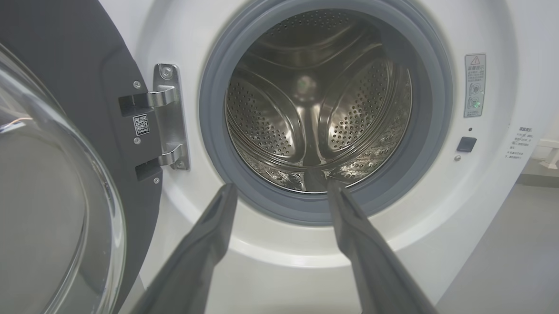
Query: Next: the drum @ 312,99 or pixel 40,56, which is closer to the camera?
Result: pixel 40,56
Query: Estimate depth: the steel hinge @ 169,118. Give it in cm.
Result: 29.8 cm
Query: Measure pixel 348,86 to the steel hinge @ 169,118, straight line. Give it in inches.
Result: 19.0 in
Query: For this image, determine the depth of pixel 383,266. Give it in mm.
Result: 63 mm
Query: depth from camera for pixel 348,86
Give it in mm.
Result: 626 mm
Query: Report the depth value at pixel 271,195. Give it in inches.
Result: 15.1 in
